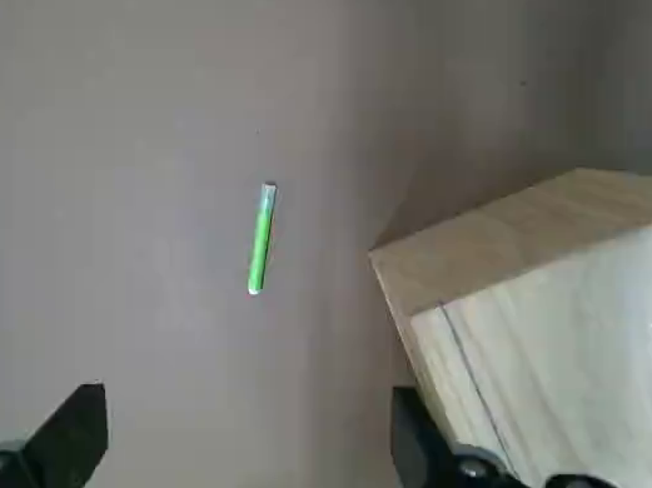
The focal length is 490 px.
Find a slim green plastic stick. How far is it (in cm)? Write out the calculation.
Position in the image: (268, 190)
Edges: (253, 295), (269, 184)
Apparent size = √((269 − 253)² + (295 − 184)²) = 112 px
Actual size ≈ 13.5 cm
Depth = focal length × actual size / apparent size = 490 × 13.5 / 112 = 59.1 cm
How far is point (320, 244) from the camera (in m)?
0.579
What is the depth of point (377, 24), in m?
0.527
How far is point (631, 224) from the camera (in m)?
0.357
